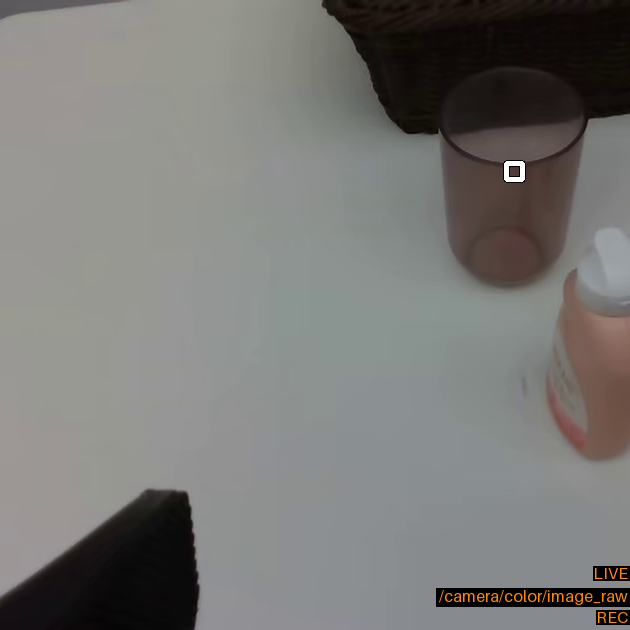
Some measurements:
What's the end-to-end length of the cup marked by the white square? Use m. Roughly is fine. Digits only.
0.12
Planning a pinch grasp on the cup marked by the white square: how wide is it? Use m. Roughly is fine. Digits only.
0.07
